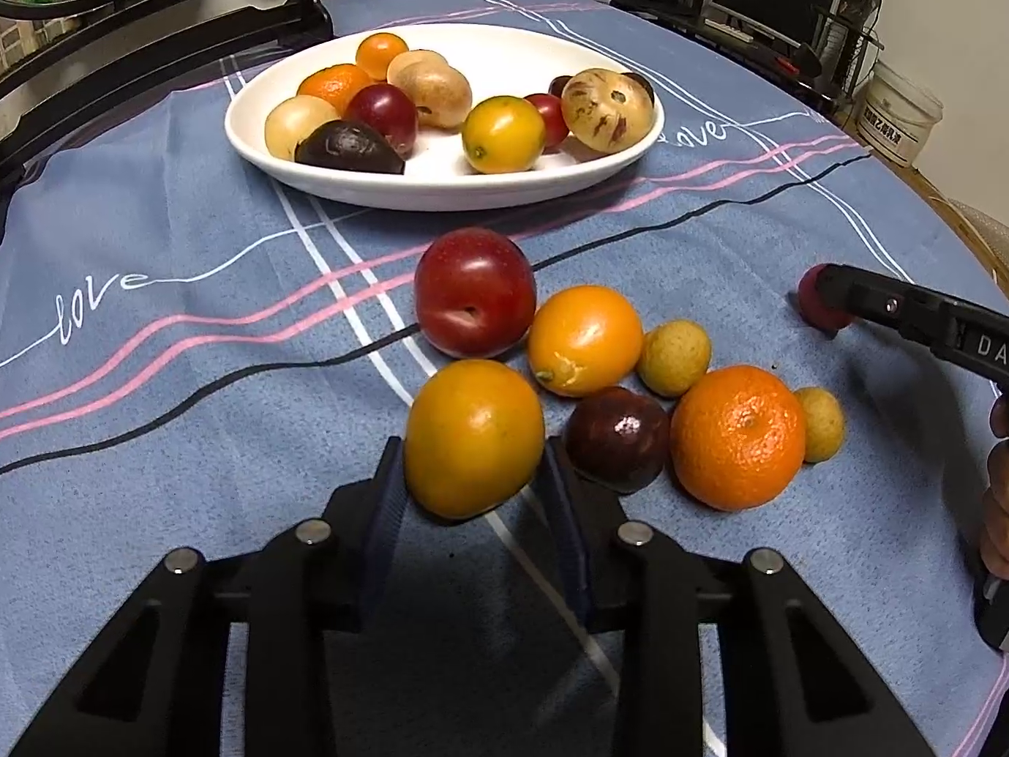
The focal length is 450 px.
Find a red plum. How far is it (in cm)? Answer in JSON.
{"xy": [475, 291], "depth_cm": 13.1}
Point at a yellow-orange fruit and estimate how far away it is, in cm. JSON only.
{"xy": [475, 438], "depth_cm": 10.3}
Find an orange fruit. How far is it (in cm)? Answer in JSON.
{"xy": [584, 339], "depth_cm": 12.8}
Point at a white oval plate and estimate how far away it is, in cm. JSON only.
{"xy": [355, 176], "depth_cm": 15.5}
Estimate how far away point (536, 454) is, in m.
0.11
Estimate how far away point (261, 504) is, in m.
0.12
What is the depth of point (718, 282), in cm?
18.1
